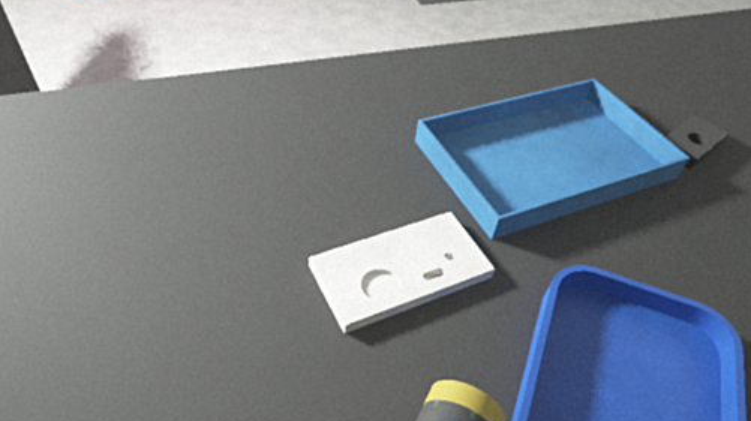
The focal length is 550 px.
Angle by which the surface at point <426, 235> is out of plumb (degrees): 90
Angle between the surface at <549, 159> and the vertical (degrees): 90
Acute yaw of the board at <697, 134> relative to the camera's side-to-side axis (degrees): 42
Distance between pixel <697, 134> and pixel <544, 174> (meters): 0.19
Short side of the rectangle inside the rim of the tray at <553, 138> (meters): 0.14
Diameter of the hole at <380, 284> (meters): 0.03
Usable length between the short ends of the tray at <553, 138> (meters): 0.23
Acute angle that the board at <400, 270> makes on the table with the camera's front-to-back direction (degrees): 59
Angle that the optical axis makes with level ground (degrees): 46
